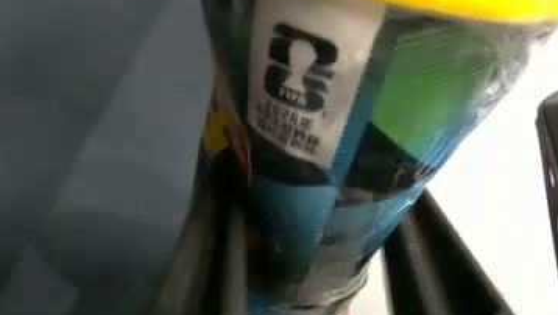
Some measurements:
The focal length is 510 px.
how far away is the spot at pixel (x=109, y=239) from the camera in this shot
Use a full sentence. The z-distance from the camera to the spot at pixel (x=109, y=239) is 9.9 inches.
How much distance separates the camera from the spot at pixel (x=83, y=306)? Use a full sentence. The camera is separated from the spot at pixel (x=83, y=306) by 9.0 inches.
Does the spot at pixel (x=108, y=77) or the spot at pixel (x=77, y=287) sit farther from the camera? Use a full sentence. In this photo, of the spot at pixel (x=108, y=77) and the spot at pixel (x=77, y=287), the more distant one is the spot at pixel (x=108, y=77).
Looking at this photo, what's the depth of the spot at pixel (x=2, y=67)? Use a full sentence. The spot at pixel (x=2, y=67) is at a depth of 12.3 inches.
